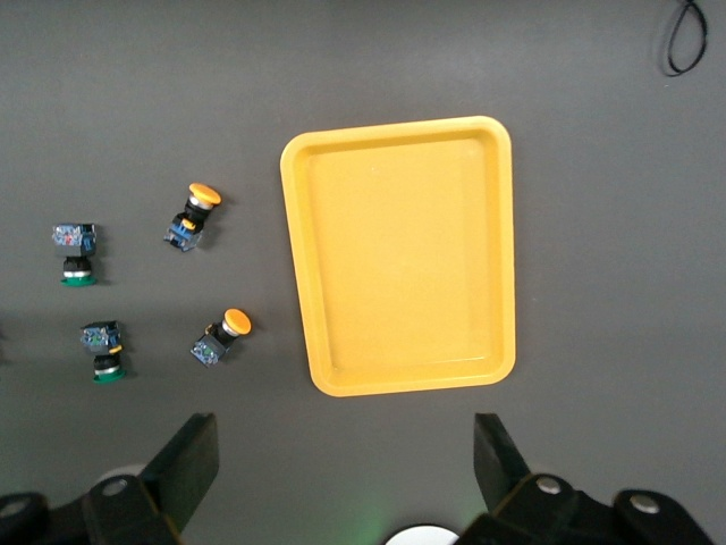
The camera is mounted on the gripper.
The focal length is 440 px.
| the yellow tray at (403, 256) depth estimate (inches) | 22 |
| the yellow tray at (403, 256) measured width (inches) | 10 |
